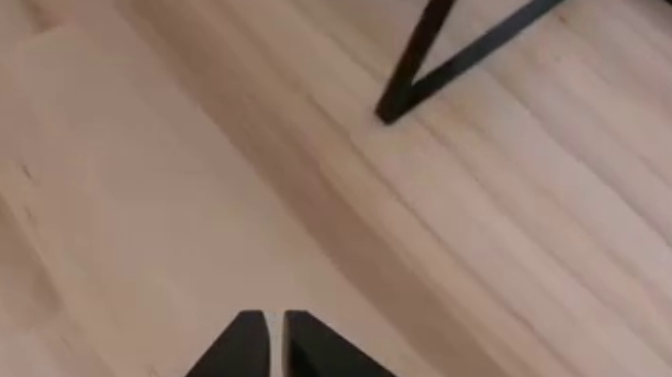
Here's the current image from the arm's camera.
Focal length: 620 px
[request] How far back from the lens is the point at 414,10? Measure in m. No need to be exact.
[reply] approximately 0.38 m
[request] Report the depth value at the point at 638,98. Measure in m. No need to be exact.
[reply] approximately 0.39 m
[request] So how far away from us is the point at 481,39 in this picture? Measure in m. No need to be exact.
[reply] approximately 0.38 m
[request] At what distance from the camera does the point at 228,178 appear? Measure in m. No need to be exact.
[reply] approximately 0.31 m
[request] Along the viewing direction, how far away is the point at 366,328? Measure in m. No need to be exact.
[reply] approximately 0.29 m
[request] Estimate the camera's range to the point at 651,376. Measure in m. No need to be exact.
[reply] approximately 0.31 m
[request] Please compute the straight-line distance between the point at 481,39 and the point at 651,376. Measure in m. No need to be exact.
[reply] approximately 0.20 m
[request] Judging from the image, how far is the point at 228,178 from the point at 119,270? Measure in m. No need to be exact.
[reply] approximately 0.07 m
